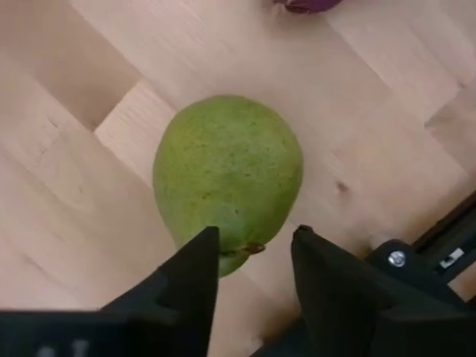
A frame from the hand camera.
Along the gripper's pointing direction, the black frame rail @ column 473, row 213 lies ahead of the fingertips by 3 inches.
The green pear @ column 228, row 178 sits 5 inches from the camera.
From the hand's current position, the black frame rail @ column 473, row 213 is to the right.
